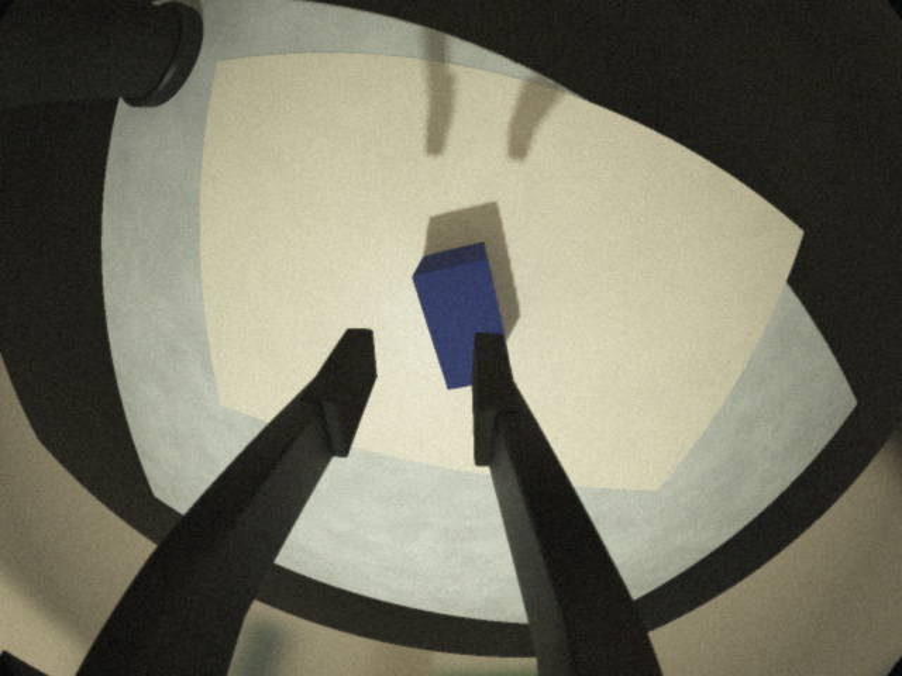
Input: Distance, please: fingertips to the block. Use cm.
Output: Approximately 7.4 cm
Input: Gripper-to-point at (236, 96) alignment offset, please. Use cm.
Output: Left by 14.0 cm, up by 12.7 cm
Input: Tell me whether the jaws would still fall short of the point at (547, 206) once pushed 9 cm along their axis. (yes/no)
Output: Yes
Input: Along the approach axis only, how far from the fingertips to the point at (236, 96), in cm?
Output: Approximately 11.8 cm
Input: The gripper should point straight at the point at (174, 418). How far must it move in each in-plane direction, in cm?
Output: Left by 32.6 cm, down by 17.2 cm
